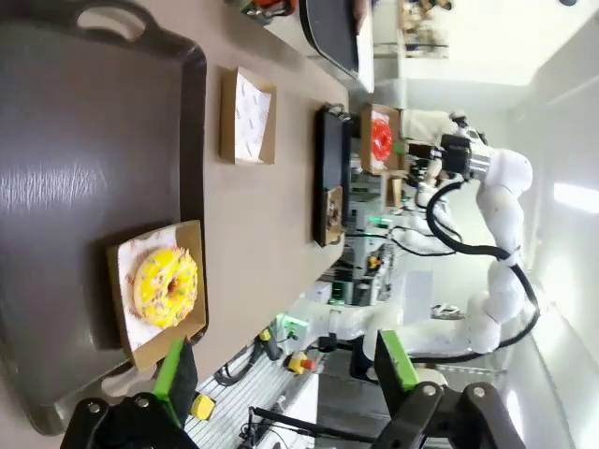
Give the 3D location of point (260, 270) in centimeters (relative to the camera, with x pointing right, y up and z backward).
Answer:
(-6.4, -7.8, -66.5)

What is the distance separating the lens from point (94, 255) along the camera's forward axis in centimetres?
30.2

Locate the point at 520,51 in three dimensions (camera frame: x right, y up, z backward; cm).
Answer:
(256.5, 202.5, -283.0)

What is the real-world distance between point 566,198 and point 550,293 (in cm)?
85.5

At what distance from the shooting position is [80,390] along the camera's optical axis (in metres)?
0.28

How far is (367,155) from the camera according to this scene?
680 millimetres

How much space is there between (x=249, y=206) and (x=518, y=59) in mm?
3948

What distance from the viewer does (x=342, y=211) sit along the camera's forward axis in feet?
3.53

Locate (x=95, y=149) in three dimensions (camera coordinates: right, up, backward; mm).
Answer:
(-195, 81, -290)

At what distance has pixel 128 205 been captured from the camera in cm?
33.9

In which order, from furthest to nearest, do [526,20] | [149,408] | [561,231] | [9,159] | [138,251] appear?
[526,20], [561,231], [138,251], [9,159], [149,408]

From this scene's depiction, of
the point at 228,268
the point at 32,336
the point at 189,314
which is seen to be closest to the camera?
the point at 32,336

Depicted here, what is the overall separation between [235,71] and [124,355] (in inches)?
16.37

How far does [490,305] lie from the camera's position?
0.73 metres

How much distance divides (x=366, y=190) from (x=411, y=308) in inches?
41.21

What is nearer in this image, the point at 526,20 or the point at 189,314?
the point at 189,314

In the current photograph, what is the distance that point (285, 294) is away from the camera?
0.79 meters

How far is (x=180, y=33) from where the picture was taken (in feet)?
1.25

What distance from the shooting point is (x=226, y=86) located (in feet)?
1.54

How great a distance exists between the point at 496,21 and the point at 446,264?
3.01 m

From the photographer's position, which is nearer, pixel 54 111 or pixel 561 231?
pixel 54 111

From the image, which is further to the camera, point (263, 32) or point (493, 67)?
point (493, 67)

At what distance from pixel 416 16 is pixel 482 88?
1.18m
